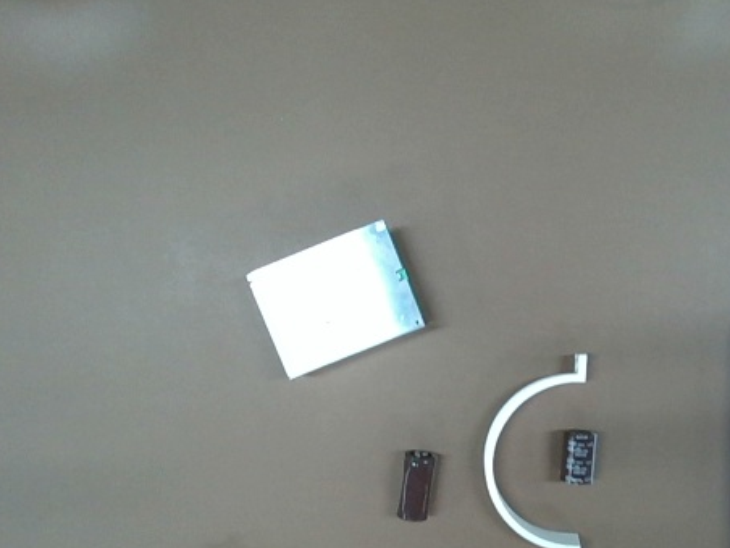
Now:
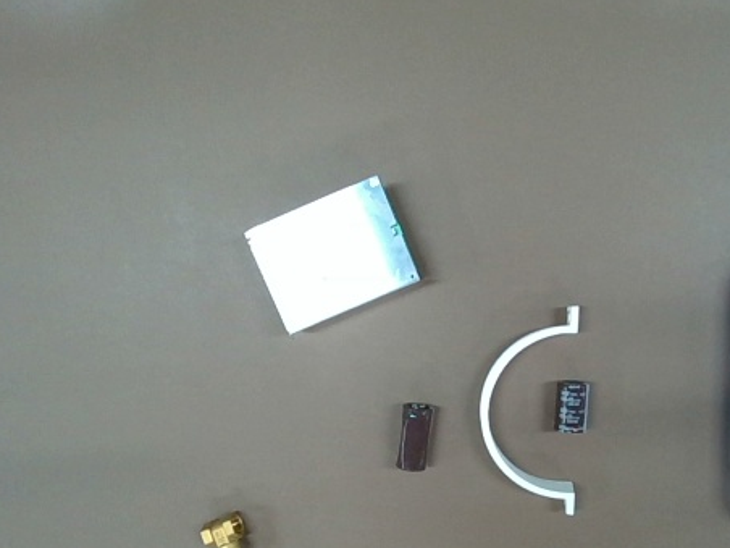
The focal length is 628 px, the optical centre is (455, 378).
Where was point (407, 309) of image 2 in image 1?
[411, 355]
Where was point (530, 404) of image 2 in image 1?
[536, 454]
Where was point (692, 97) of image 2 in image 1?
[702, 146]
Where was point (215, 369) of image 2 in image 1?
[212, 412]
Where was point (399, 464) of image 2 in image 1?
[400, 514]
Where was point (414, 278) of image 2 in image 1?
[419, 324]
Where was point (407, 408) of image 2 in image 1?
[409, 456]
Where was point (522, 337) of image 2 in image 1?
[528, 384]
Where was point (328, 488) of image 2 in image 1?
[326, 537]
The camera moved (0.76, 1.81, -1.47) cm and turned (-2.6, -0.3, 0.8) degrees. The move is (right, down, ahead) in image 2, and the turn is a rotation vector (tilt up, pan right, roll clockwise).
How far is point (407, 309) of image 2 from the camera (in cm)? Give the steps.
Match in image 1: (411, 355)
Lens distortion: small
Without the rotation = (411, 355) rotated by (2.6, 0.3, -0.8) degrees = (414, 327)
Parallax in y = 327 - 309 = 18 px
Pixels from centre = 327 - 378 = -51 px
Depth = (focal length * move down - pixels from centre * move ahead) / parallax = (628 * 1.81 - (-51) * (-1.47)) / 18 = (1136.68 - 74.97) / 18 = 1061.71 / 18 = 59.0 cm
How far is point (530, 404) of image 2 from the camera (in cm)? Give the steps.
Match in image 1: (536, 454)
Lens distortion: small
Without the rotation = (536, 454) rotated by (2.6, 0.3, -0.8) degrees = (540, 424)
Parallax in y = 424 - 404 = 20 px
Pixels from centre = 424 - 378 = 46 px
Depth = (focal length * move down - pixels from centre * move ahead) / parallax = (628 * 1.81 - 46 * (-1.47)) / 20 = (1136.68 - (-67.62)) / 20 = 1204.3 / 20 = 60.2 cm
